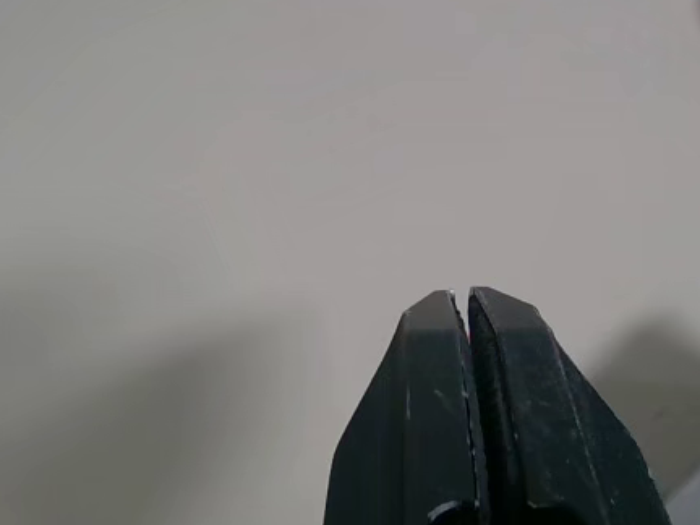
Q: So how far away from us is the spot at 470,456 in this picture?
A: I'd estimate 6.2 centimetres.
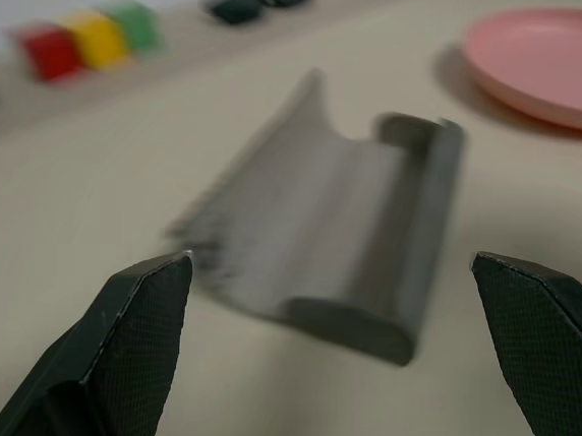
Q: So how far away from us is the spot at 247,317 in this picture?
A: I'd estimate 18.1 centimetres.
